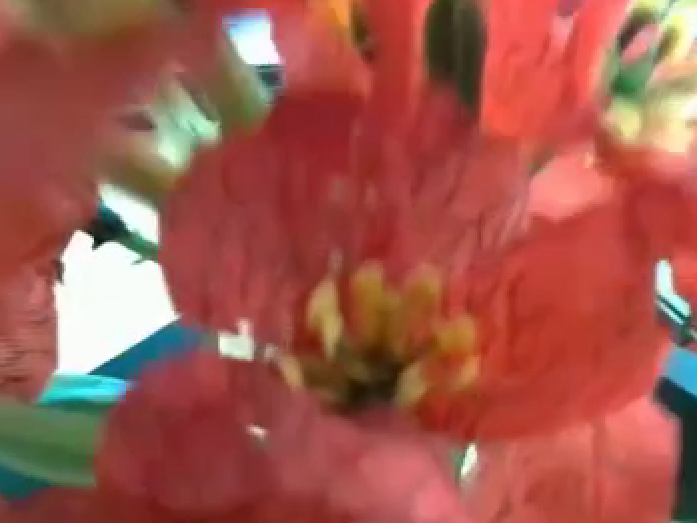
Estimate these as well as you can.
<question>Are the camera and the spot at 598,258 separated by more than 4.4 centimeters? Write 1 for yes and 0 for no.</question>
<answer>1</answer>
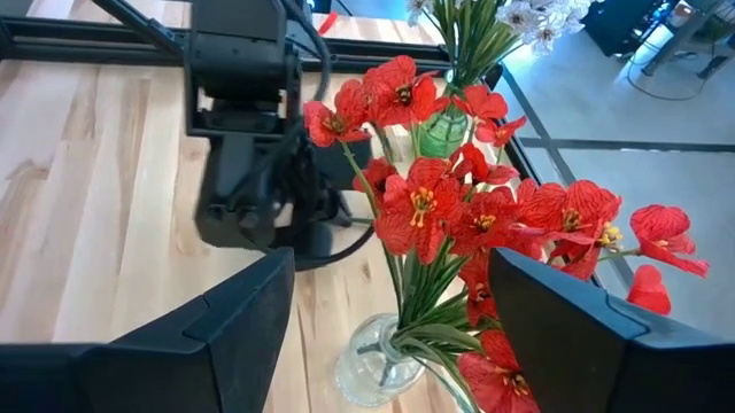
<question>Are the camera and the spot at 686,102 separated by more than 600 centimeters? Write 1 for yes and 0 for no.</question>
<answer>0</answer>
